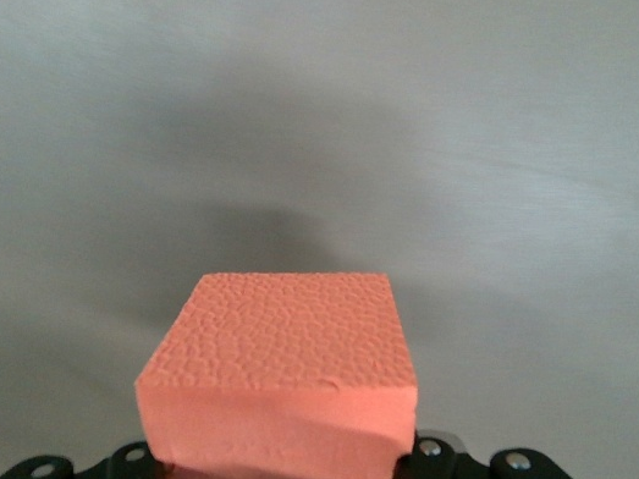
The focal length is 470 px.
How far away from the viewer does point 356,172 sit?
0.235 meters

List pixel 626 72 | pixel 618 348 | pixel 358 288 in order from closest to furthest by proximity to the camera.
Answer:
pixel 358 288, pixel 626 72, pixel 618 348

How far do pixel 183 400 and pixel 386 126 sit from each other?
0.542 ft

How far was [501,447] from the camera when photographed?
252 millimetres

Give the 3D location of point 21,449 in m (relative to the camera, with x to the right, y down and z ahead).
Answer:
(-0.182, 0.128, 0.291)

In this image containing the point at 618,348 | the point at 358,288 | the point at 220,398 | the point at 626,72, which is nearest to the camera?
the point at 220,398

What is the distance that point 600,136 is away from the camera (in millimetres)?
217

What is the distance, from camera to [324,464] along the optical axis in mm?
111

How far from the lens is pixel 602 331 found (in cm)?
23.4

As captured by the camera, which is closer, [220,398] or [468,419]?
[220,398]

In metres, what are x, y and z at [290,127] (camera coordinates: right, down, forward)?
(-0.015, -0.056, 0.234)

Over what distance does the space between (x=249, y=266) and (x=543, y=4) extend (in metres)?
0.189

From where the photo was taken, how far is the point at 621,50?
210mm

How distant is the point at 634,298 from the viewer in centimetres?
22.9

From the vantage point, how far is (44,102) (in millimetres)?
248

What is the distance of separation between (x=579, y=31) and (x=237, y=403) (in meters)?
0.217

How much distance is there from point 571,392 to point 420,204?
0.126 meters

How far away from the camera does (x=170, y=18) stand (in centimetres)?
23.2

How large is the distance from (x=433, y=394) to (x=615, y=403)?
92 mm

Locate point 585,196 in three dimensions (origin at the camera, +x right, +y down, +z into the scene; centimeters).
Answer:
(12.8, -2.1, 22.3)

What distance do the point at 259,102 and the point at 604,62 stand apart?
0.532 ft

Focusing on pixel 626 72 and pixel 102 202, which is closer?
pixel 626 72

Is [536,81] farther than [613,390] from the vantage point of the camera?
No
